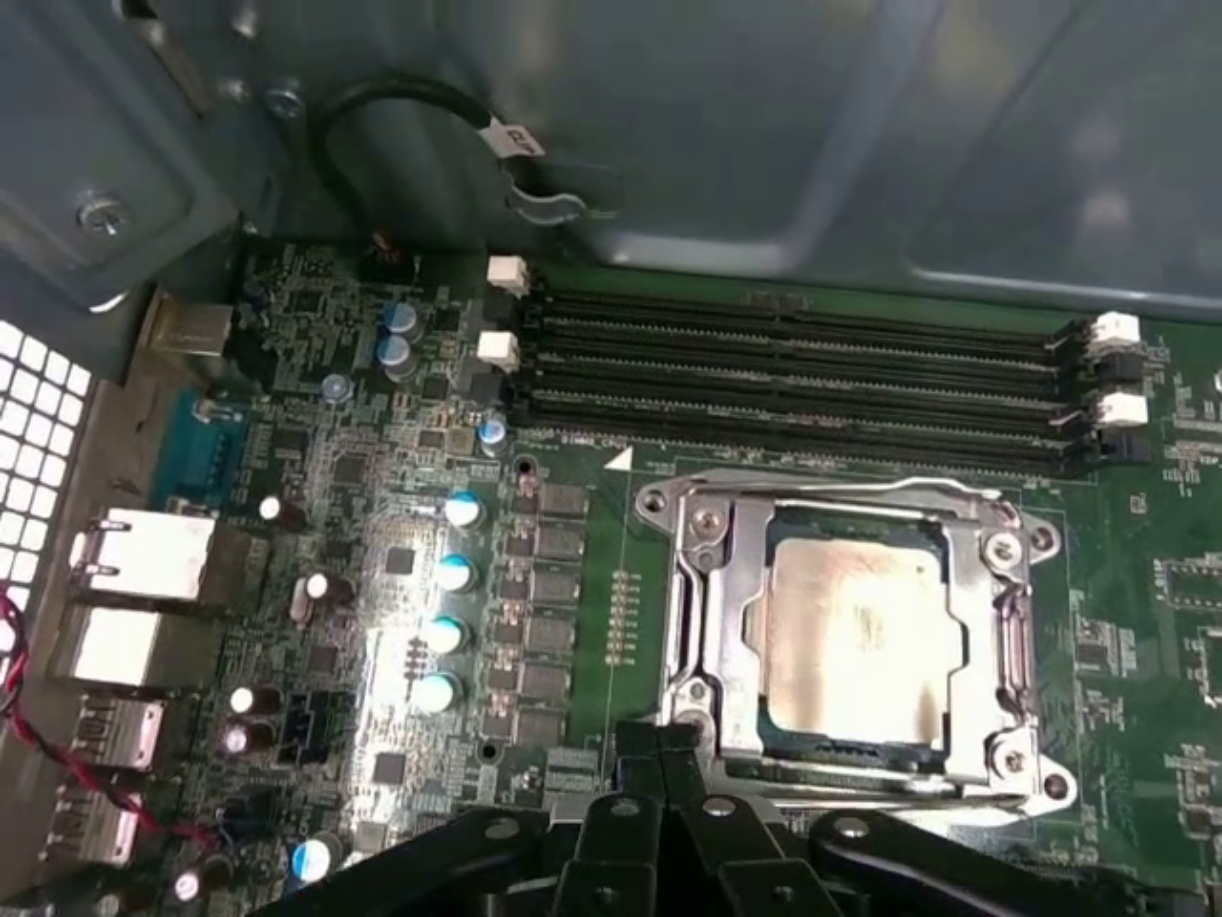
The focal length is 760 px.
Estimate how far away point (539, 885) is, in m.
0.100
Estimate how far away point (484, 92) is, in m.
0.151
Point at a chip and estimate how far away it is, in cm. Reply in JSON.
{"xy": [548, 635], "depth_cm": 16.8}
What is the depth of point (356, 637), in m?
0.174
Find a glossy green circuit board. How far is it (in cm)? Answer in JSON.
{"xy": [1131, 593], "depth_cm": 17.9}
